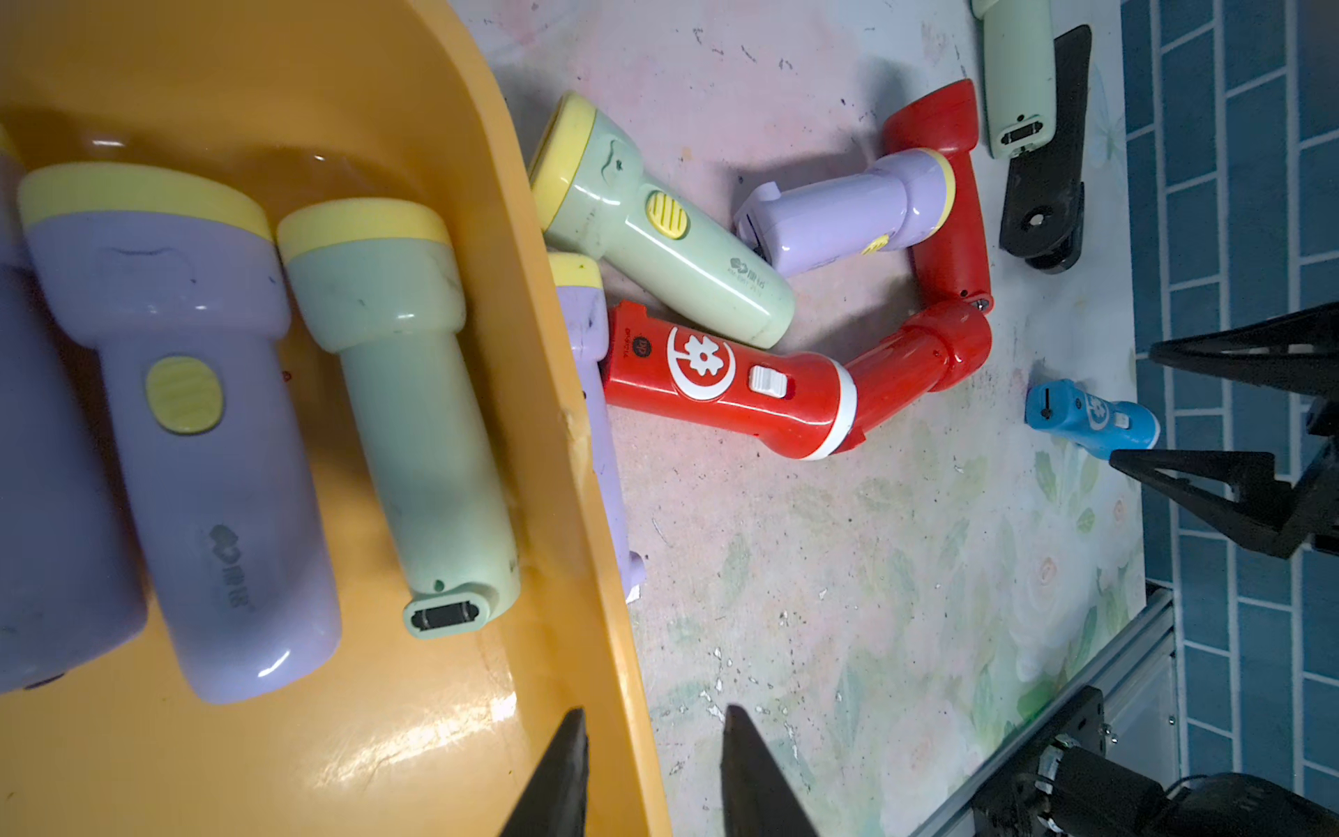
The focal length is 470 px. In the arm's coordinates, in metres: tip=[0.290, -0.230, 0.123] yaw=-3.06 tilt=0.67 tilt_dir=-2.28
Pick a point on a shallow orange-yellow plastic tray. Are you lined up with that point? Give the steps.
Shallow orange-yellow plastic tray: pixel (304, 100)
Where the gripper would land if lowered vertically: (561, 617)
Error right in the picture ≈ -0.066 m
Error up in the picture ≈ 0.146 m
Picture right, in the arm's axes = (cos(yaw), sin(yaw)) = (cos(-3.06), sin(-3.06)) = (-0.997, -0.082)
Picture up, in the arm's axes = (-sin(yaw), cos(yaw)) = (0.082, -0.997)
Move = error right × picture right + error up × picture up = -0.066 × (-0.997, -0.082) + 0.146 × (0.082, -0.997) = (0.078, -0.140) m
Goal = tip + move = (0.290, -0.230) + (0.078, -0.140) = (0.368, -0.370) m
Length of the move = √(0.078² + (-0.140)²) = 0.160 m
Lined up (within 0.02 m)? 0.160 ≥ 0.02, so no
